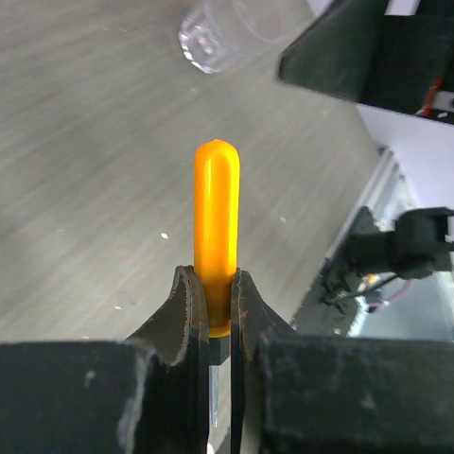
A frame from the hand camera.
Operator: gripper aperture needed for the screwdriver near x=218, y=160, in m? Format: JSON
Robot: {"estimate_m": 0.015}
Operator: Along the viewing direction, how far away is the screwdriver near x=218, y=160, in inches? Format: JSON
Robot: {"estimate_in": 4.9}
